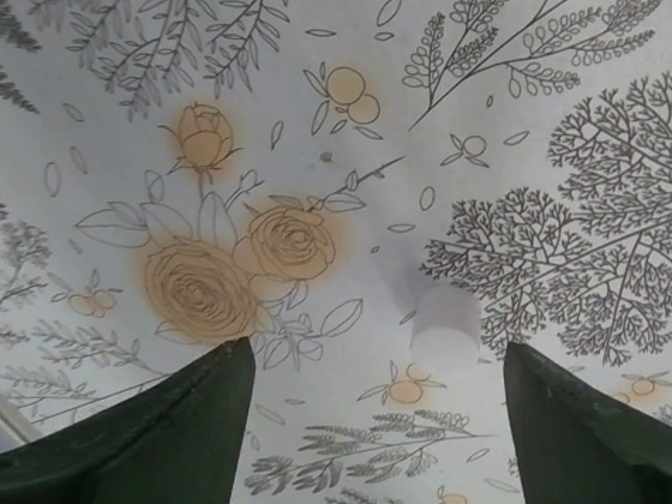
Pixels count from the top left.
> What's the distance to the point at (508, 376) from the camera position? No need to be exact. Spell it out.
Six inches.
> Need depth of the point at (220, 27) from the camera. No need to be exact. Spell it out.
Six inches.
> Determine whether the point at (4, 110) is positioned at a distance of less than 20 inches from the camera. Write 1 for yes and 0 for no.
1
